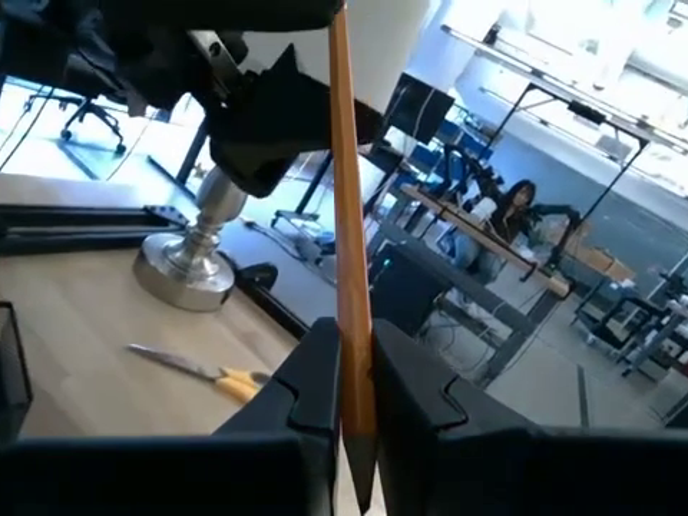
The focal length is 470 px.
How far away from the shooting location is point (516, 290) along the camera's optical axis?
3156 mm

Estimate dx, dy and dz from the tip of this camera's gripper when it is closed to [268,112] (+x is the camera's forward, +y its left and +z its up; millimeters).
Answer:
(127, 41, 93)

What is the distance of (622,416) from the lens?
12.996 ft

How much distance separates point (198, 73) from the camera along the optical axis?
0.224m

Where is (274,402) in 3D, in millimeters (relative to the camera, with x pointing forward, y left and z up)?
(66, 10, -21)

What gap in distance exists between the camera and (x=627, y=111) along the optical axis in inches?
182.07

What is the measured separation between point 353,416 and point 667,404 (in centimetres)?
530.6

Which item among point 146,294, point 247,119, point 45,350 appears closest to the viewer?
point 247,119

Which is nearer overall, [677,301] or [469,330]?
[469,330]

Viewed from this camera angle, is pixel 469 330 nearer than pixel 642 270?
Yes

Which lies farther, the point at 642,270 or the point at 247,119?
the point at 642,270

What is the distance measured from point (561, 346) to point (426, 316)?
2.370m

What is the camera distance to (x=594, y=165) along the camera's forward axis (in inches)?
171.73

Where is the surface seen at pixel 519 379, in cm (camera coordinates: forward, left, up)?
(348.6, -127.3, -88.5)

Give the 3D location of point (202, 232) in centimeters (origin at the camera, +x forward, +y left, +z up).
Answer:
(56.7, 17.6, 3.1)

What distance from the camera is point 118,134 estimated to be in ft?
10.915

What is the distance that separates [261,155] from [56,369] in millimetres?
281

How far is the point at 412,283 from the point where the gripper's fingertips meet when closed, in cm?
306.3

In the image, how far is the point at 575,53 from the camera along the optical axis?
459.3cm

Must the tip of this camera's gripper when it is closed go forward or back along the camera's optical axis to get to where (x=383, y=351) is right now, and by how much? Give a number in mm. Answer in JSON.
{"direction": "back", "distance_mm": 23}

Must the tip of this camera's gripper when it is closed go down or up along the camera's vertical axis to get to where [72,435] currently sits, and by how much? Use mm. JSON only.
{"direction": "down", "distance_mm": 114}

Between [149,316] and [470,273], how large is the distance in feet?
10.288

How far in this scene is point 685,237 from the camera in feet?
15.833

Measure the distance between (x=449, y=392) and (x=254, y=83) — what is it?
21.3 cm

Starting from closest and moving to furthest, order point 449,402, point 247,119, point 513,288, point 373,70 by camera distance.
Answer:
point 449,402, point 247,119, point 373,70, point 513,288

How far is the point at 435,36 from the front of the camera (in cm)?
480.3

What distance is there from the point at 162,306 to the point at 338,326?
484 mm
